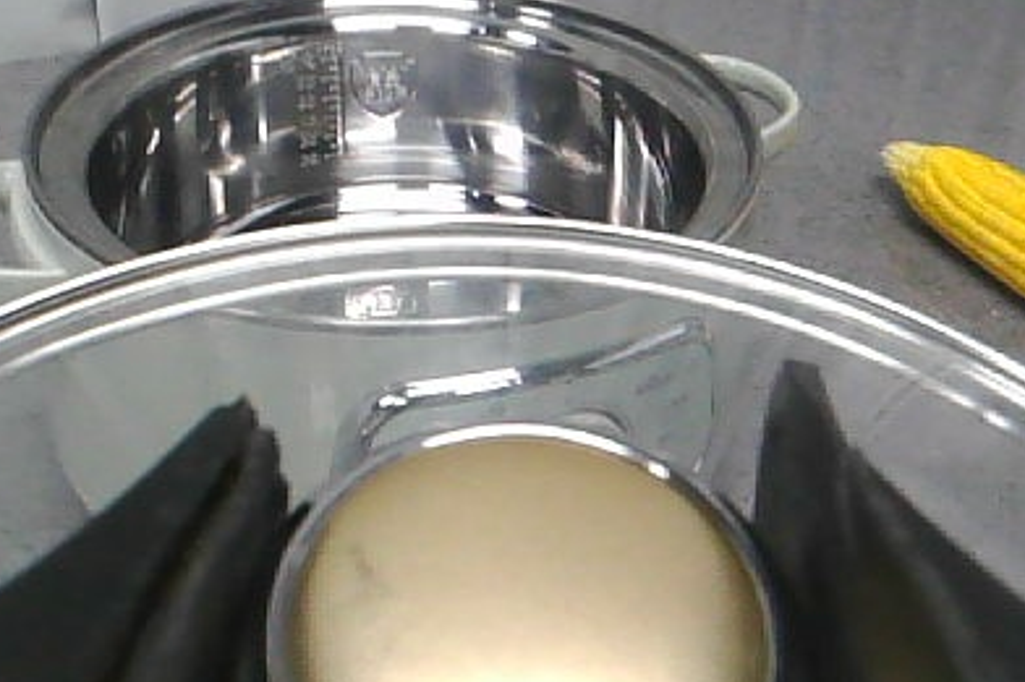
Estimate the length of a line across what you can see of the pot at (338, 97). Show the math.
True span ≈ 26.9 cm
Edge pixels: (23, 155), (789, 88)
Span in the image = √((789 − 23)² + (155 − 88)²) = 769 px
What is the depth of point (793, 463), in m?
0.111
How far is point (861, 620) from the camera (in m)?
0.092
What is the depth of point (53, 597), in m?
0.082
